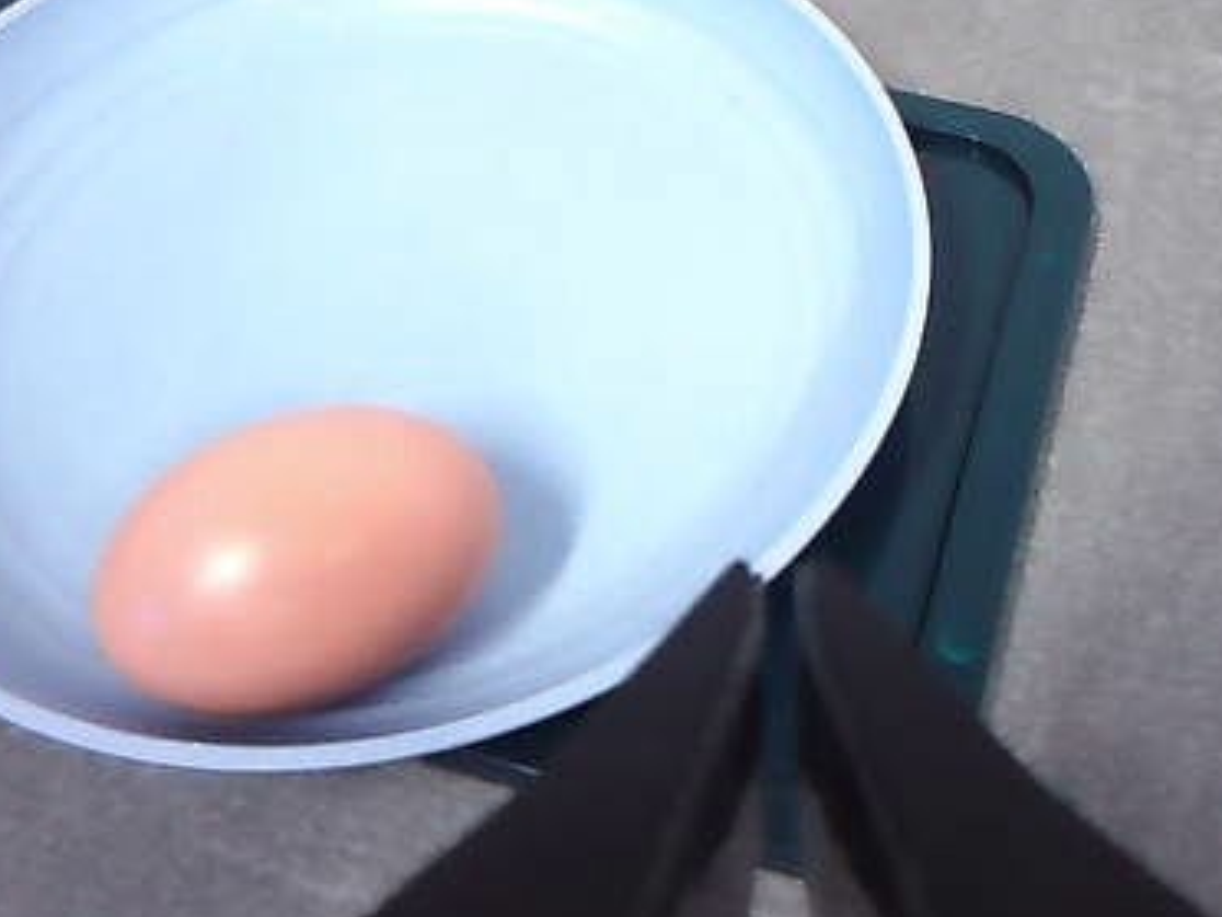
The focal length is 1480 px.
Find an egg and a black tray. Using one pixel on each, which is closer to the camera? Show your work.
Egg: at (320, 540), depth ~ 21.1 cm
Black tray: at (931, 524), depth ~ 26.2 cm
Depths: 21.1 < 26.2
Answer: egg
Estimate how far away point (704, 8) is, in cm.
31.6
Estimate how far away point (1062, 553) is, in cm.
26.3
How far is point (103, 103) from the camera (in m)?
0.30
